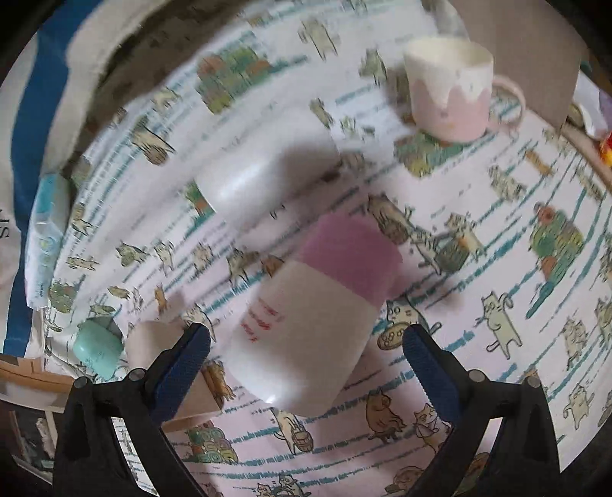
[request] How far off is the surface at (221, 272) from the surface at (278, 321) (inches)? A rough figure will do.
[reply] 6
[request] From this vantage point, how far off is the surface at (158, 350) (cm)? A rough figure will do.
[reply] 17
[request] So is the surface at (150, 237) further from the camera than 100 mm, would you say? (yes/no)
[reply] yes
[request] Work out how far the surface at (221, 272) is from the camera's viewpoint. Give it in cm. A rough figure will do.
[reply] 23
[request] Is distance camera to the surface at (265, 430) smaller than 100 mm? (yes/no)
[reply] no
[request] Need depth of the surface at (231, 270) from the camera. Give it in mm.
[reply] 228
